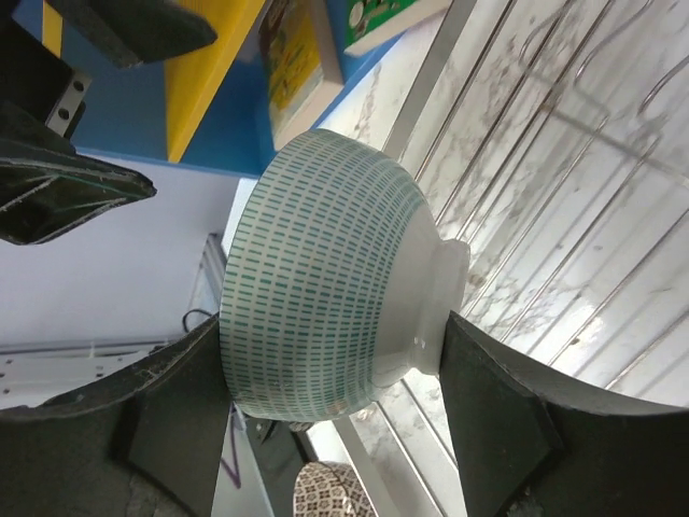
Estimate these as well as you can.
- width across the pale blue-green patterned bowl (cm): 6.9
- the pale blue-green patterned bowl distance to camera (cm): 11.7
